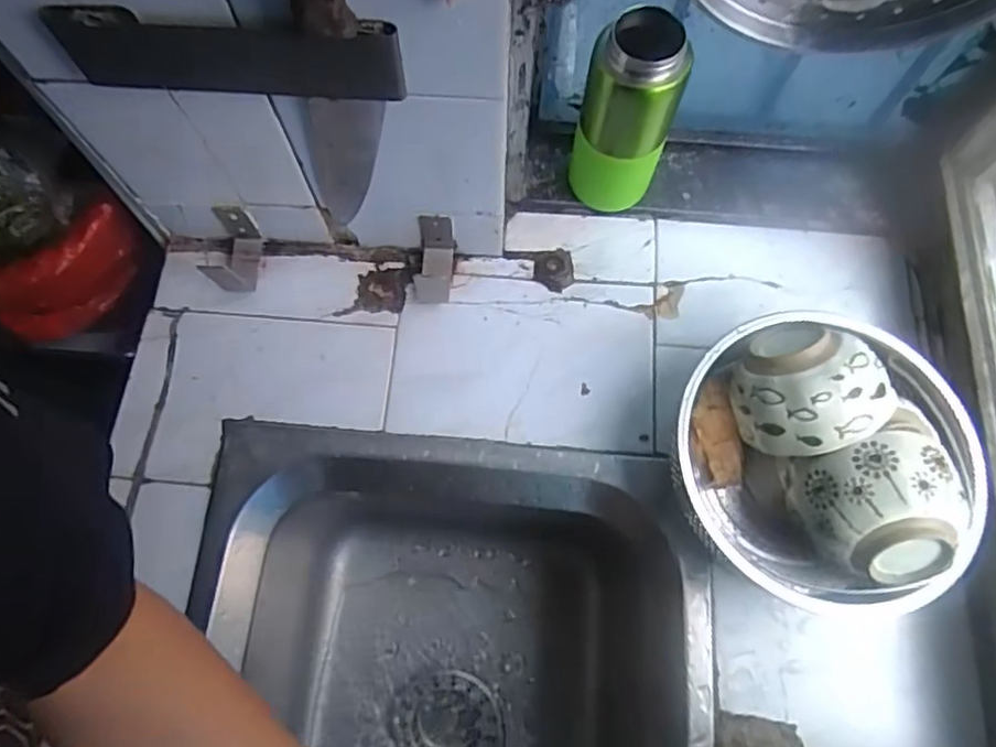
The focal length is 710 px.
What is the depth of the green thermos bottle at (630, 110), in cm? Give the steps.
Edges: (661, 7), (589, 209)
True size ≈ 17.7 cm
Size in the image = √((661 - 589)² + (209 - 7)²) = 214 px
Distance = focal length · true size / size in the image = 710 · 17.7 / 214 = 58.7 cm
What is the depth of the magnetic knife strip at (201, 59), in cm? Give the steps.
Edges: (58, 43), (403, 63)
True size ≈ 20.3 cm
Size in the image = √((403 - 58)² + (63 - 43)²) = 346 px
Distance = focal length · true size / size in the image = 710 · 20.3 / 346 = 41.7 cm
